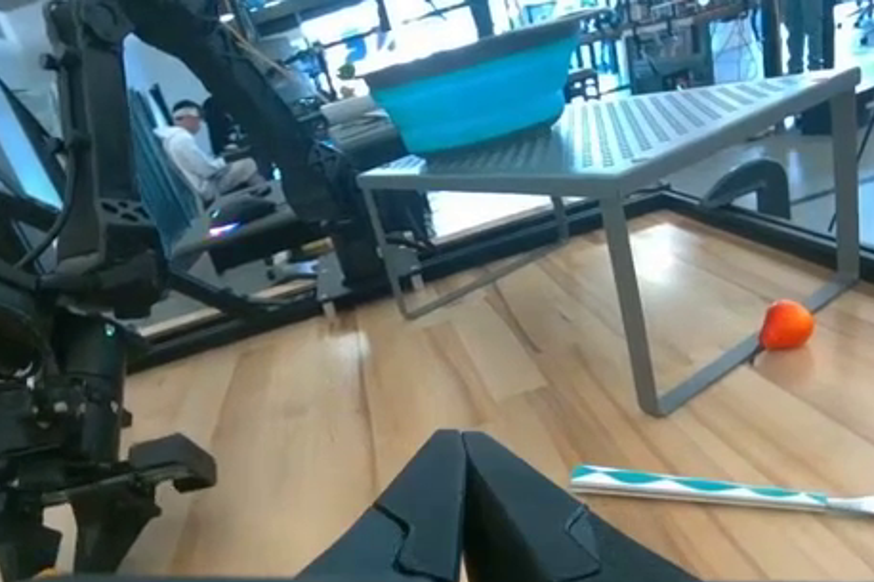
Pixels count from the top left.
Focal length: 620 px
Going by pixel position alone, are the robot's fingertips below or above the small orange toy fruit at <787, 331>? In the 2D image, the robot's fingertips are below the small orange toy fruit at <787, 331>.
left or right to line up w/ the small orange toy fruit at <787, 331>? The answer is right.
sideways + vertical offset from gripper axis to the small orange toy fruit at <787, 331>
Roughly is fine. Move the gripper 0.24 m to the right and 0.08 m down.
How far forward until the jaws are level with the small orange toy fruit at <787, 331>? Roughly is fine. The small orange toy fruit at <787, 331>: 0.29 m.
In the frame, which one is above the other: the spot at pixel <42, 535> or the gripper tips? The gripper tips appear above the spot at pixel <42, 535> in the frame.
